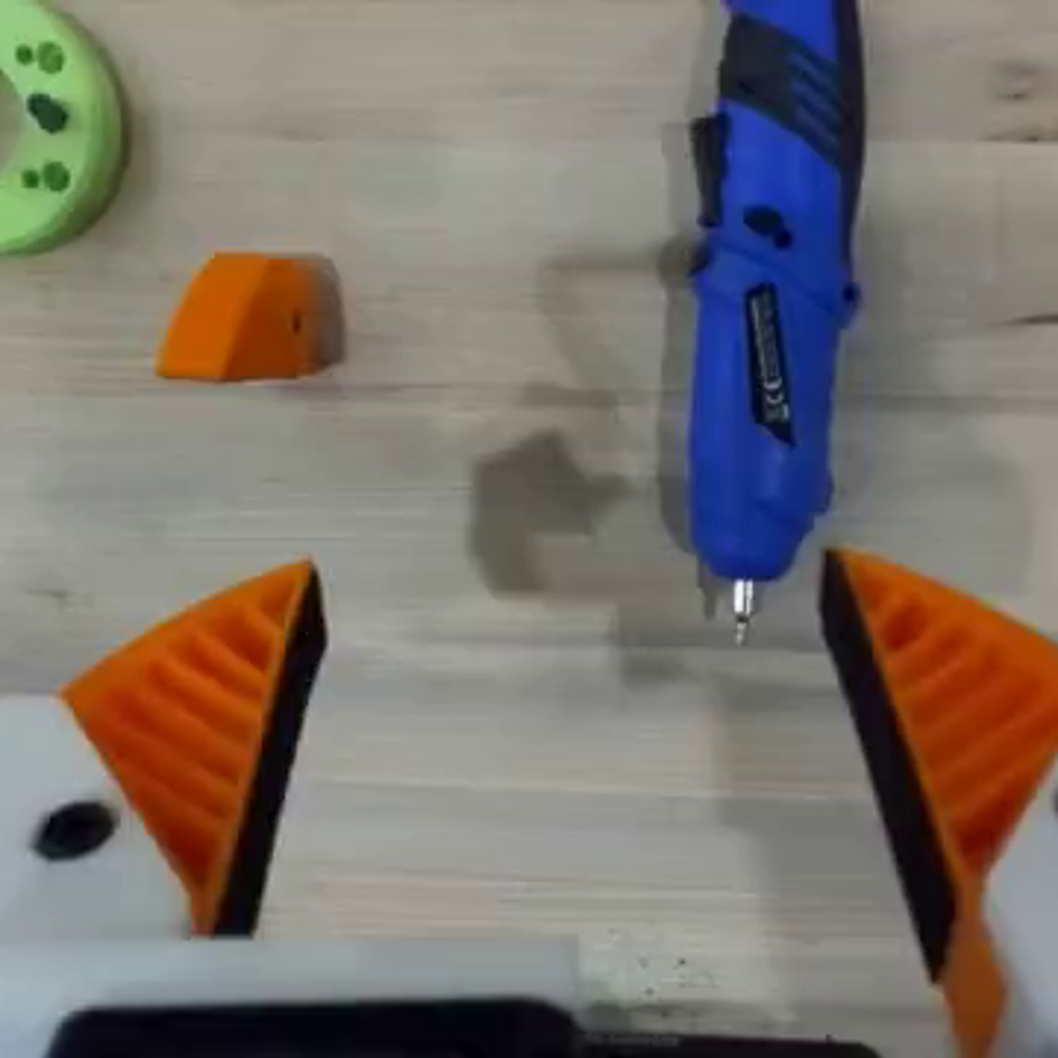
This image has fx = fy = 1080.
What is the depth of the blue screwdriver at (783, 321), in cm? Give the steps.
Actual span ≈ 4.9 cm
Endpoints: (699, 320), (851, 322)
Apparent span = √((851 - 699)² + (322 - 320)²) = 152 px
Distance = focal length · actual span / apparent span = 1080 · 4.9 / 152 = 34.8 cm
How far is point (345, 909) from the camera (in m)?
0.423
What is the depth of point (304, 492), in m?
0.395
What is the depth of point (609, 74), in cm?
36.6
